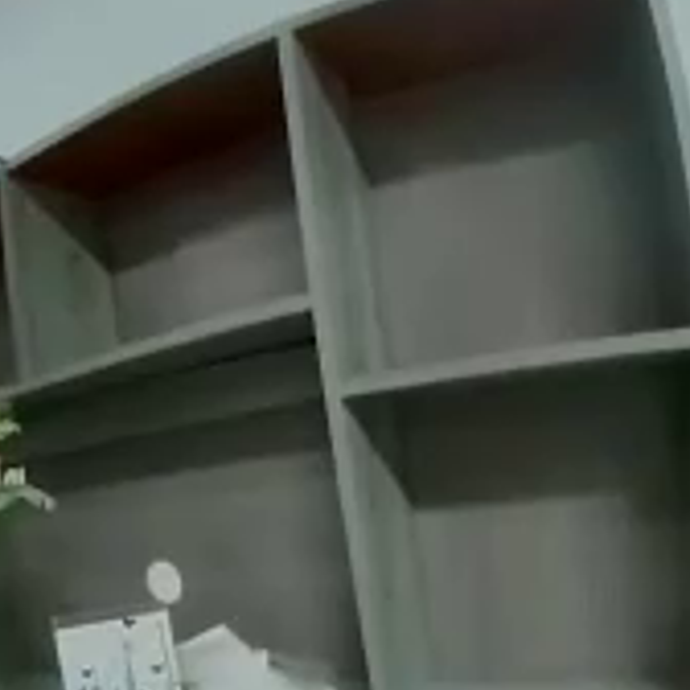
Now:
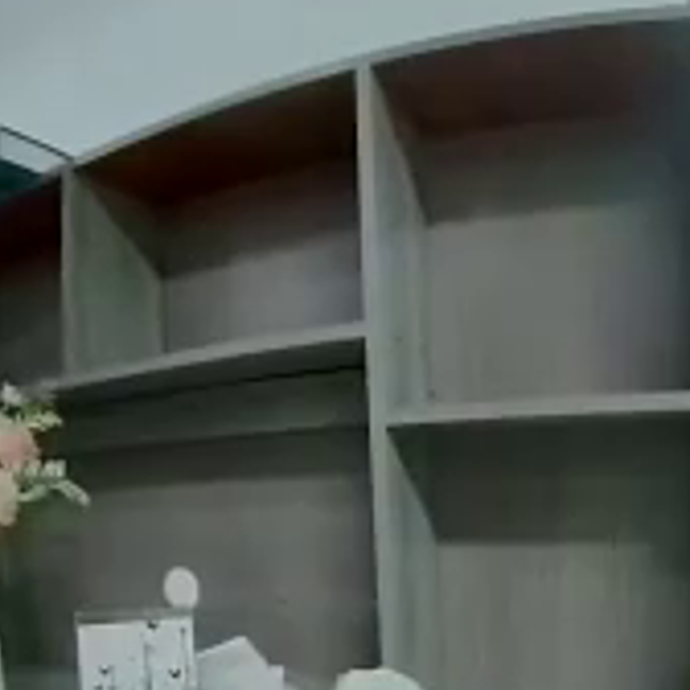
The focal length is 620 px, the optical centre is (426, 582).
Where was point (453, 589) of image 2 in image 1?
[431, 556]
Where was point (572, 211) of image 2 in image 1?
[517, 158]
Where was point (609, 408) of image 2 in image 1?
[570, 358]
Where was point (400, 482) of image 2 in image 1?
[364, 454]
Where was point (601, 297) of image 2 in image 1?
[554, 244]
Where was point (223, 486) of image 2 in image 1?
[193, 475]
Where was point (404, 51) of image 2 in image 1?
[327, 11]
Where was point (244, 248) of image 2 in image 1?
[188, 233]
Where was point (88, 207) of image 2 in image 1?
[27, 209]
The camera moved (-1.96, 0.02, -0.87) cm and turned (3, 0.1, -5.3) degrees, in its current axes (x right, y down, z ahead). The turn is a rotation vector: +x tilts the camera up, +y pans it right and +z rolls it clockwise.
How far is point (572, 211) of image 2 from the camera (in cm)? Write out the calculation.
Match in image 1: (517, 158)
Lens distortion: too large to triangulate
Depth ≈ 47.4 cm
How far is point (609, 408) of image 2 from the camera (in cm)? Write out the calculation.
Match in image 1: (570, 358)
Lens distortion: too large to triangulate
Depth ≈ 38.4 cm
